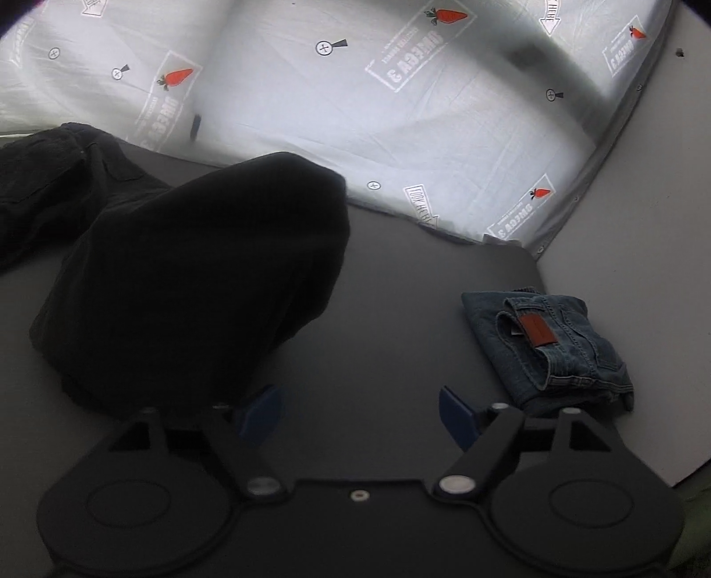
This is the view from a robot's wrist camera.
- Hey, which is nearer the camera, point (288,519) or point (166,87)?
- Point (288,519).
- Compute the depth of point (357,304) in camera coordinates.
- About 45.0 cm.
- At what distance from the camera does point (313,470) appear?
- About 26.3 cm.
- Judging from the image, how far is point (618,423) from point (166,87)?
- About 108.5 cm.
- Depth reading at point (618,423)?
- About 51.8 cm.
- please estimate depth for point (493,309)
- About 51.7 cm.
- Please give distance of point (493,309) from point (313,470).
- About 38.8 cm.
- Please determine how far apart point (288,519) and point (357,304) are.
- About 40.5 cm.
